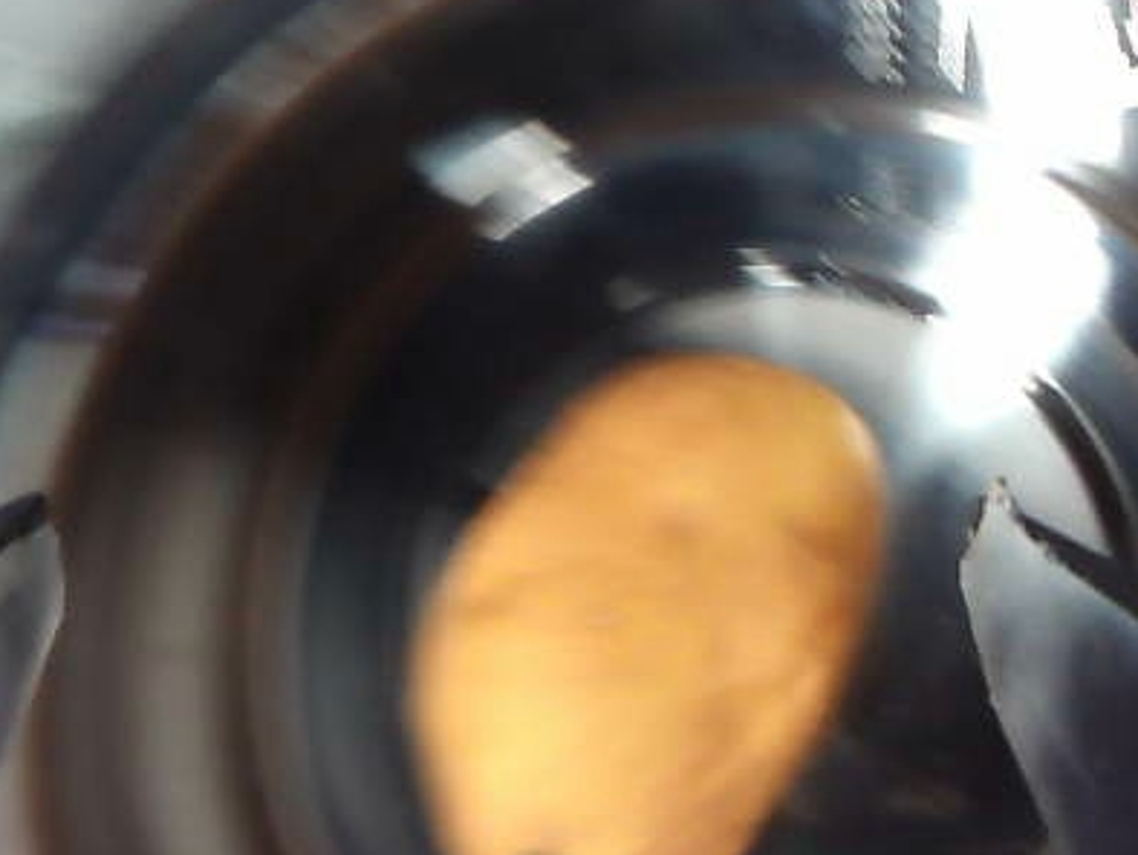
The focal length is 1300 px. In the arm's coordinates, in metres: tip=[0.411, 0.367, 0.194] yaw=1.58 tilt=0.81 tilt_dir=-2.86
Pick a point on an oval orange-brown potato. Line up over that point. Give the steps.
Oval orange-brown potato: at (645, 613)
Going straight down, the gripper lands at: (621, 616)
Error right in the image ~ 0.004 m
Error up in the image ~ 0.000 m
Image right, in the arm's axes = (cos(yaw), sin(yaw)) = (cos(1.58), sin(1.58)) = (-0.009, 1.000)
Image up, in the arm's axes = (-sin(yaw), cos(yaw)) = (-1.000, -0.009)
Move = error right * image right + error up * image up = 0.004 * (-0.009, 1.000) + 0.000 * (-1.000, -0.009) = (0.000, 0.004) m
Goal = tip + move = (0.411, 0.367) + (0.000, 0.004) = (0.411, 0.371) m
Length of the move = sqrt(0.000**2 + 0.004**2) = 0.004 m
Lined up to begin with (within 0.02 m)? 0.004 < 0.02, so yes
